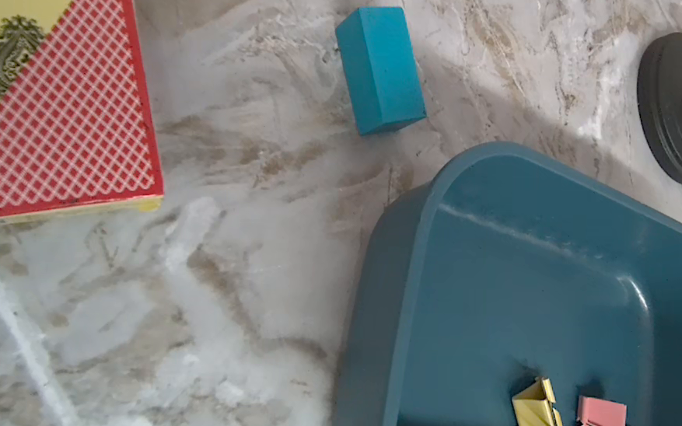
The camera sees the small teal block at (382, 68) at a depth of 23.4 cm.
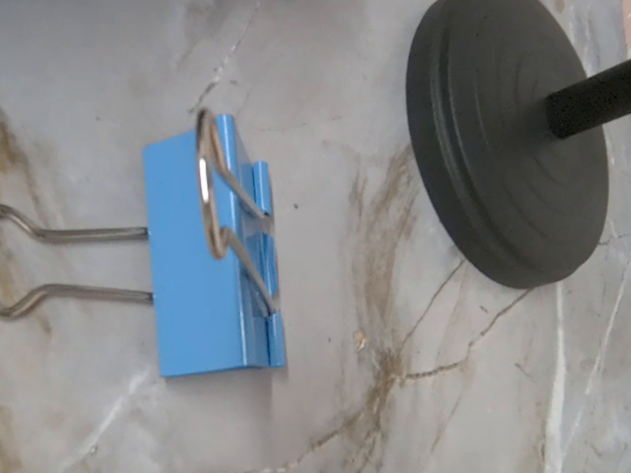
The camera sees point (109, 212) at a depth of 12.4 cm.
